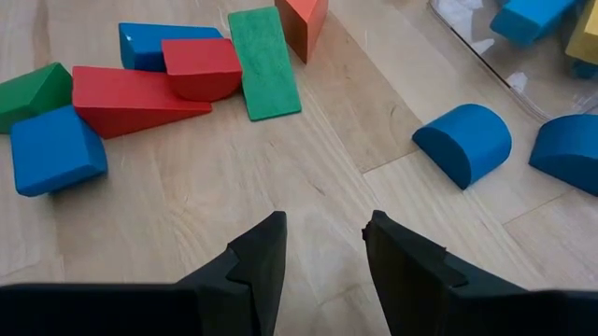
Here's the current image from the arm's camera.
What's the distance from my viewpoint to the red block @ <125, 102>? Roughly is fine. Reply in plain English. About 6 in.
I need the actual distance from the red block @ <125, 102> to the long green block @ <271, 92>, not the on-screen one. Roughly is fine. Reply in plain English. ~3 in
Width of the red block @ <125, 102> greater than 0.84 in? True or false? True
